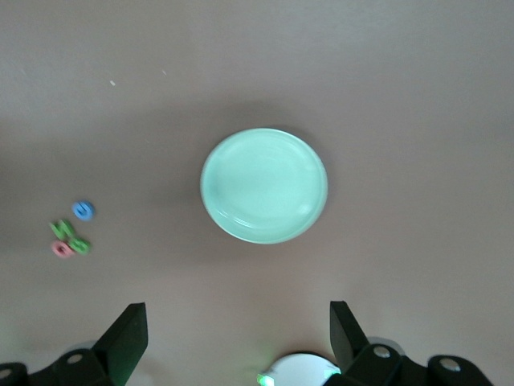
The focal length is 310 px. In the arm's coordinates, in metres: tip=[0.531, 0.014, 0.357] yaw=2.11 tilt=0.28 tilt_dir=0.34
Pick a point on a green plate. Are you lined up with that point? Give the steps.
Green plate: at (263, 186)
Going straight down, the gripper lands at: (262, 146)
Gap right in the image ≈ 0.002 m
Gap up in the image ≈ -0.068 m
Image right, in the arm's axes = (cos(yaw), sin(yaw)) = (cos(2.11), sin(2.11)) = (-0.513, 0.858)
Image up, in the arm's axes = (-sin(yaw), cos(yaw)) = (-0.858, -0.513)
Move = gap right * image right + gap up * image up = 0.002 * (-0.513, 0.858) + (-0.068) * (-0.858, -0.513) = (0.057, 0.037) m
New position = tip + move = (0.531, 0.014) + (0.057, 0.037) = (0.588, 0.051) m
Distance to move = sqrt(0.057^2 + 0.037^2) = 0.068 m
Lined up (within 0.02 m)? 0.068 >= 0.02, so no
